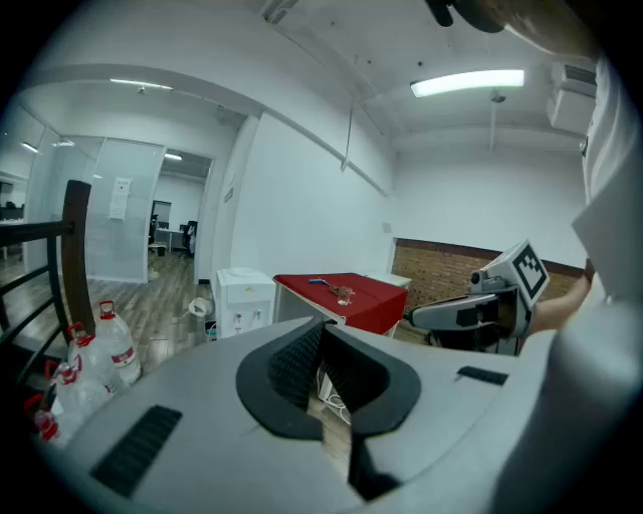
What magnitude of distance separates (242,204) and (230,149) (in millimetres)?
2303

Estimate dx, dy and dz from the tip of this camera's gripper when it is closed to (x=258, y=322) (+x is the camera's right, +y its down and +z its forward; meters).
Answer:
(-0.383, 0.340, 0.694)

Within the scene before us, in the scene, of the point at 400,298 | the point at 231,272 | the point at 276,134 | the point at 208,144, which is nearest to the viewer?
the point at 231,272

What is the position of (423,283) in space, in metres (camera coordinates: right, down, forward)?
(1.707, 0.483, 2.300)

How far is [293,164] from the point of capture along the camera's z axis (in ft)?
4.041

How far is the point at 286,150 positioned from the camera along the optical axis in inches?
45.73

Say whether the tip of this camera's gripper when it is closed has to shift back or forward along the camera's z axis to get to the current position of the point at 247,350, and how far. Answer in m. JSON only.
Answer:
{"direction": "back", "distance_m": 0.051}

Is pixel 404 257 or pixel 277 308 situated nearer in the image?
pixel 277 308

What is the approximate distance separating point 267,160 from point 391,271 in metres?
2.624

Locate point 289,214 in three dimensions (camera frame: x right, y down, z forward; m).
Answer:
(-0.293, -0.362, 1.293)

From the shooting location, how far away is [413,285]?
2415mm

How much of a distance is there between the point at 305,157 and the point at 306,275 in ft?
3.782

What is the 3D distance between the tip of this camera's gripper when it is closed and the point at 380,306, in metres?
1.020

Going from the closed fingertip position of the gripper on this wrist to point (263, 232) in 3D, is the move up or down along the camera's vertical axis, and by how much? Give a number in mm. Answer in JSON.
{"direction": "up", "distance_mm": 238}

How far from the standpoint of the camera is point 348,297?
908mm

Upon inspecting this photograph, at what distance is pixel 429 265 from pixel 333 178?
208.3 centimetres

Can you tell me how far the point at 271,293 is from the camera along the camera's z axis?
31.58 inches

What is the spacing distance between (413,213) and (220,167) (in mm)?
3490

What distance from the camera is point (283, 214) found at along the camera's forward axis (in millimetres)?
1254

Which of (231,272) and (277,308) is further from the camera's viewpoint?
(277,308)

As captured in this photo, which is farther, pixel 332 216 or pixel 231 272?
pixel 332 216

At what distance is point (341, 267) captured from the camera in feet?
6.142

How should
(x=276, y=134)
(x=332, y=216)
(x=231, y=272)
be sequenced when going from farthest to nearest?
(x=332, y=216) > (x=276, y=134) > (x=231, y=272)

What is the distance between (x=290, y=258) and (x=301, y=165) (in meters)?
0.880

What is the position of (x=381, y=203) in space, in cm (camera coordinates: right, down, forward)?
(96.1, -86.5, 235.8)

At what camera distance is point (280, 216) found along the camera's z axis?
124.2 cm

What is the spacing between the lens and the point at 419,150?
217.7 centimetres
